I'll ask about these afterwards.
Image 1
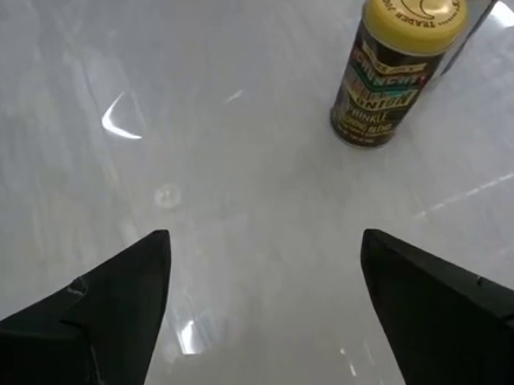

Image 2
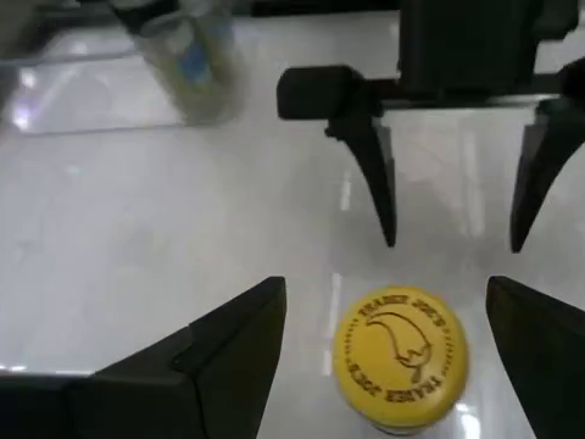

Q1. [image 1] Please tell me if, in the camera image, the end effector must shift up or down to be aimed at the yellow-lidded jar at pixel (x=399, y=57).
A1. Up.

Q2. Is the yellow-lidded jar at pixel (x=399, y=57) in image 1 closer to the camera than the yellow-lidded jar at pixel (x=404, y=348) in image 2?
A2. Nope.

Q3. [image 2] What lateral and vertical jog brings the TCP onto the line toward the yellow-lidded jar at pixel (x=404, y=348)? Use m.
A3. Right 0.007 m, down 0.029 m.

